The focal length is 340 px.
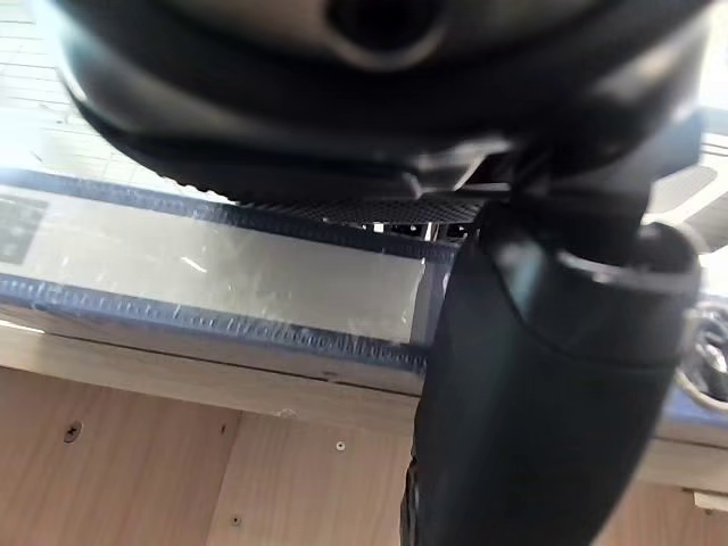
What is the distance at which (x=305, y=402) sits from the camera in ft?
0.353

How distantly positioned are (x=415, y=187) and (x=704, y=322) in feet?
0.350

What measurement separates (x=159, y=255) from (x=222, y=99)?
0.051 meters

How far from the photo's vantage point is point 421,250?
0.087m

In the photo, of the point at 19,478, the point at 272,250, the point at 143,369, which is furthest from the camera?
the point at 19,478

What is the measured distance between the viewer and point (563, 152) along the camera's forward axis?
4.8cm

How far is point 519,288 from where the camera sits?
48 mm

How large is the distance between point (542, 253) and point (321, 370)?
0.062 m

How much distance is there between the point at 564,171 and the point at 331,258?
0.180 feet

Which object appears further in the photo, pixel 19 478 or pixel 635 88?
pixel 19 478

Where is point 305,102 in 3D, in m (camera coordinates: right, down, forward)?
(-0.010, -0.026, 0.048)

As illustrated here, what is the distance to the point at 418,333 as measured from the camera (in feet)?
0.264

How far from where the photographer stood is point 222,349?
0.087 m

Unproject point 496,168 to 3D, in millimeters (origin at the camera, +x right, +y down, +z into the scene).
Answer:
(19, -20, 55)

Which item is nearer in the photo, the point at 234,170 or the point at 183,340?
the point at 234,170

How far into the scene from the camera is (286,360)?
0.284ft

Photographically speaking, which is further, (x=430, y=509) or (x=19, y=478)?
(x=19, y=478)

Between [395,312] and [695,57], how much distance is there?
64mm

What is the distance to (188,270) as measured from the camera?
0.083 m

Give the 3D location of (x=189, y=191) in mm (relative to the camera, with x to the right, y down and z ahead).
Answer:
(-51, -27, 92)

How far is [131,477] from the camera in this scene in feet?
0.765

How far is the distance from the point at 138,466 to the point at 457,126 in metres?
0.301

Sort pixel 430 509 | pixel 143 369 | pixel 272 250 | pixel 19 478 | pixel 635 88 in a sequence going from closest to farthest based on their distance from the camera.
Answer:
pixel 635 88, pixel 430 509, pixel 272 250, pixel 143 369, pixel 19 478
